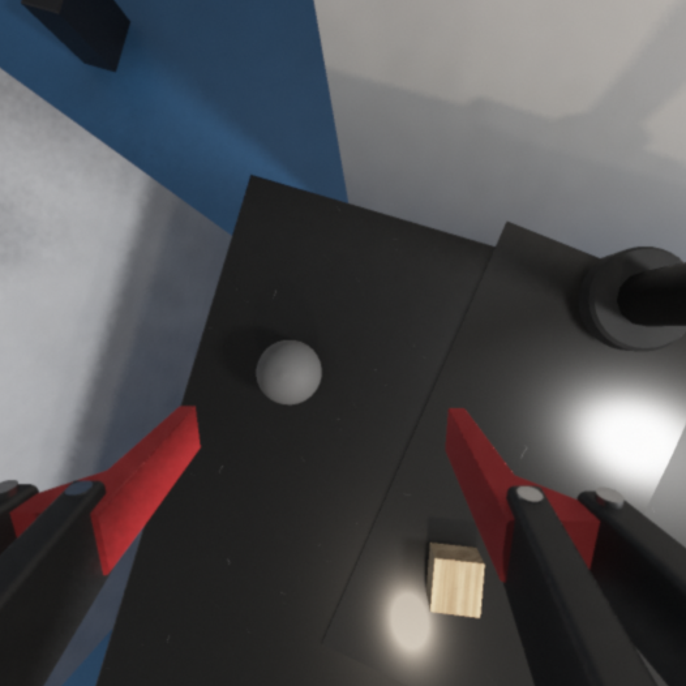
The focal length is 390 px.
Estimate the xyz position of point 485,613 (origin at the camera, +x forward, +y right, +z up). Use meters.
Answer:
(0.362, 0.133, -0.251)

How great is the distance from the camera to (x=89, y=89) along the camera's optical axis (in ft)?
4.320

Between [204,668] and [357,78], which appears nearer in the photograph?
[204,668]

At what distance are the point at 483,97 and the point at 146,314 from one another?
1.957 ft

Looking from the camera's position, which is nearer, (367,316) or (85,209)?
(367,316)

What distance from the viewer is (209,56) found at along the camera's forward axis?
1.284 metres

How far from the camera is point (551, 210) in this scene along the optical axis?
722 millimetres

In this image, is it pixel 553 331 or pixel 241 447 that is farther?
pixel 241 447

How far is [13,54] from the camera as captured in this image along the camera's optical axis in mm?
1335

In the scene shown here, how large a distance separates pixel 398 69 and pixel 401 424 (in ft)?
1.413

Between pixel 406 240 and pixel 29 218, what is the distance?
38.7 centimetres

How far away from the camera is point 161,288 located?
26.78 inches

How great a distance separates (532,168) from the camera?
60.4cm

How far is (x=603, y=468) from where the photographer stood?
1.153 feet

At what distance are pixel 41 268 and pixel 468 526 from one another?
20.67 inches

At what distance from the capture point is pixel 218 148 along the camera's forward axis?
4.223 ft

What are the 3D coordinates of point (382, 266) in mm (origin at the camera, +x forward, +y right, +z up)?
(365, 38, 72)
